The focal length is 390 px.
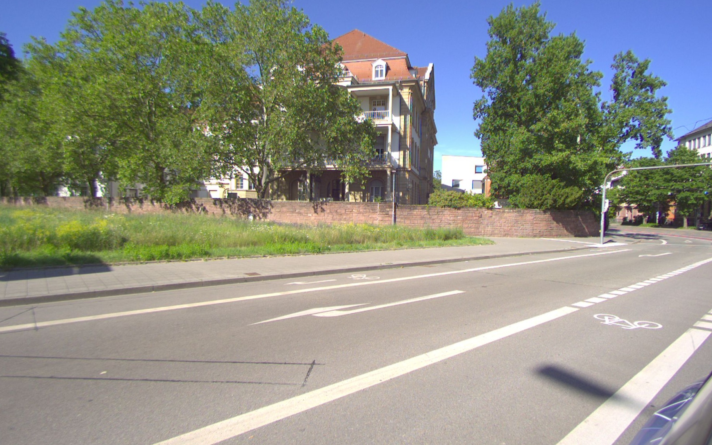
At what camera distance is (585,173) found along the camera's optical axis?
105ft

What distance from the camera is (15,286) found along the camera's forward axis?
7332 mm

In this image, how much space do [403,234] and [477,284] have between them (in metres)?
10.8

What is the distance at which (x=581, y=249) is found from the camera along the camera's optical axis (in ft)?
71.2

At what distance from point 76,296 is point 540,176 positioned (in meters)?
33.5

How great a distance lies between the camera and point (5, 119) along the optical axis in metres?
33.3

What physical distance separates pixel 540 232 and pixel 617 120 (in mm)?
12536

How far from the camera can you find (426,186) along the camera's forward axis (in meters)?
53.1

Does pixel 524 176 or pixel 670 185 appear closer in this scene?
pixel 524 176

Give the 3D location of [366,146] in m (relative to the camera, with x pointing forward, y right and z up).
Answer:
(30.71, 0.83, 5.83)

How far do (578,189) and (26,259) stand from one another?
33822 millimetres

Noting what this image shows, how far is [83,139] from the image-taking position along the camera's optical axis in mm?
35766

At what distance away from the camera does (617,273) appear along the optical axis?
1177 cm

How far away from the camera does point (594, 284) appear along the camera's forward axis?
31.3 ft

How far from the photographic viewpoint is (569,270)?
12080 millimetres

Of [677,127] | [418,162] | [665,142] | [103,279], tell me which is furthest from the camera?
[418,162]

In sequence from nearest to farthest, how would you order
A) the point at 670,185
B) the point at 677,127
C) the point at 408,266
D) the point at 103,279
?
the point at 103,279 → the point at 408,266 → the point at 677,127 → the point at 670,185

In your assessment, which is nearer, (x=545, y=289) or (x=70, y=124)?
(x=545, y=289)

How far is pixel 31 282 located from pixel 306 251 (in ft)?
25.7

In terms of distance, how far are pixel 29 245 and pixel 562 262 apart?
17.0 metres

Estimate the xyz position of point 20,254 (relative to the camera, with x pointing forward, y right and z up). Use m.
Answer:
(9.31, -8.05, -0.74)

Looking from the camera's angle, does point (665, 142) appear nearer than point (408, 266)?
No

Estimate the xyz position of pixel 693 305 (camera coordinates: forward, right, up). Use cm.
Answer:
(711, 618, -146)
